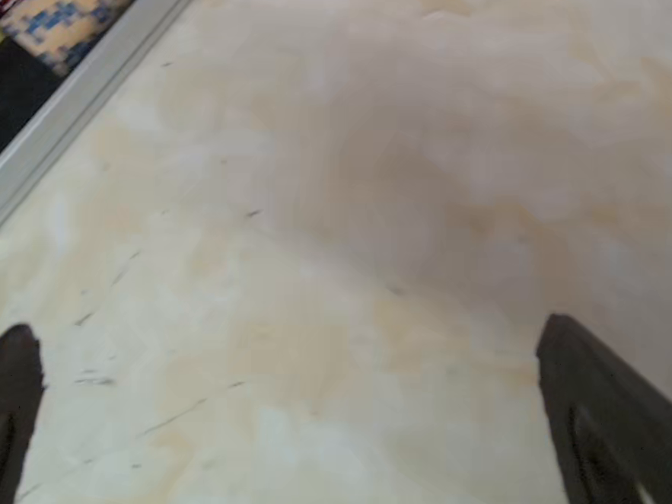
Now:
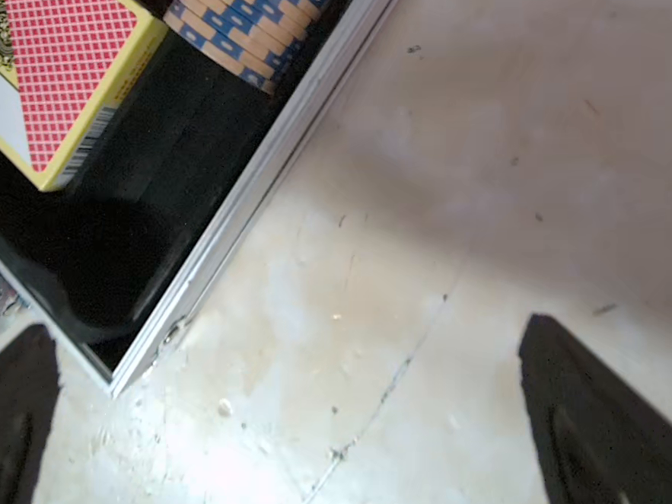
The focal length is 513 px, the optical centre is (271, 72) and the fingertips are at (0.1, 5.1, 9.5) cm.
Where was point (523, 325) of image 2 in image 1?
[206, 226]
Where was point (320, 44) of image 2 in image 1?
[95, 44]
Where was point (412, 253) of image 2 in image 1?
[147, 186]
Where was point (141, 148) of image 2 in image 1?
out of view
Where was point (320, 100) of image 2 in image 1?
[97, 86]
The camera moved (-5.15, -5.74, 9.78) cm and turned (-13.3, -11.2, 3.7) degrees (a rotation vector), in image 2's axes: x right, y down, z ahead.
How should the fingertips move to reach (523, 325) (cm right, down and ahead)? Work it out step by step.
Match in image 1: (206, 226)
Lens distortion: small
Without the rotation = (206, 226) rotated by (13.3, 11.2, -3.7) degrees = (314, 102)
Disparity in y = 102 - 325 = -223 px
Pixels from centre = 102 - 72 = 30 px
Depth = (focal length · move down - pixels from centre · move ahead) / disparity = (513 · (-5.74) - 30 · 9.78) / (-223) = (-2944.62 - 293.4) / (-223) = -3238.02 / (-223) = 14.5 cm
Right of the camera ≈ 7.1 cm
Down from the camera ≈ 6.7 cm
Offset = (right, down, depth) - fingertips = (7.1, 6.7, 14.5) - (0.1, 5.1, 9.5) = (7.0, 1.6, 5.0) cm
If I closed now, would that point be between the fingertips? no
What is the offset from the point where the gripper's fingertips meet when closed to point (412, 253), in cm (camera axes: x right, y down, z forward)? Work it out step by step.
Match in image 1: (147, 186)
Lens distortion: small
Without the rotation = (147, 186) rotated by (13.3, 11.2, -3.7) degrees = (255, 68)
Disparity in y = 68 - 253 = -185 px
Pixels from centre = 68 - 72 = -4 px
Depth = (focal length · move down - pixels from centre · move ahead) / disparity = (513 · (-5.74) - (-4) · 9.78) / (-185) = (-2944.62 - (-39.12)) / (-185) = -2905.5 / (-185) = 15.7 cm
Right of the camera ≈ 4.3 cm
Down from the camera ≈ 5.2 cm
Offset = (right, down, depth) - fingertips = (4.3, 5.2, 15.7) - (0.1, 5.1, 9.5) = (4.2, 0.1, 6.2) cm
If I closed now, would that point be between the fingertips? no
